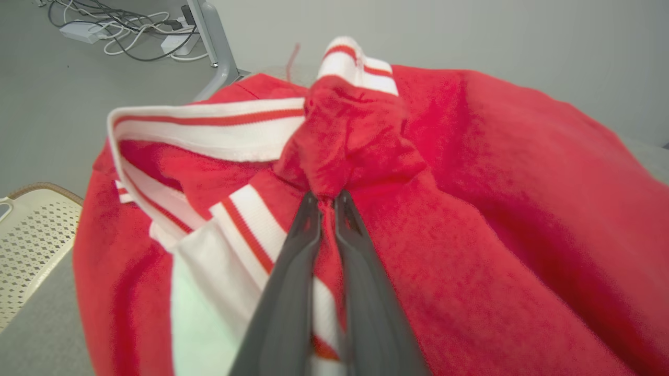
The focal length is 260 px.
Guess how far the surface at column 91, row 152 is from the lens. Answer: Estimated at 0.644 meters.
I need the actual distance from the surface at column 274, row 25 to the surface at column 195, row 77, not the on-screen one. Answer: Somewhere around 0.404 meters.
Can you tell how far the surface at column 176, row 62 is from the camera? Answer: Roughly 0.840 meters.
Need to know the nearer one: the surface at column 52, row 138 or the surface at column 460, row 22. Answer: The surface at column 460, row 22 is nearer.
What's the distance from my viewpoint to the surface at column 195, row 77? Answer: I'd say 0.799 meters.
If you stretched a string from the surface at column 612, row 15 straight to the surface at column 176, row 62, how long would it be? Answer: Close to 1.058 meters.
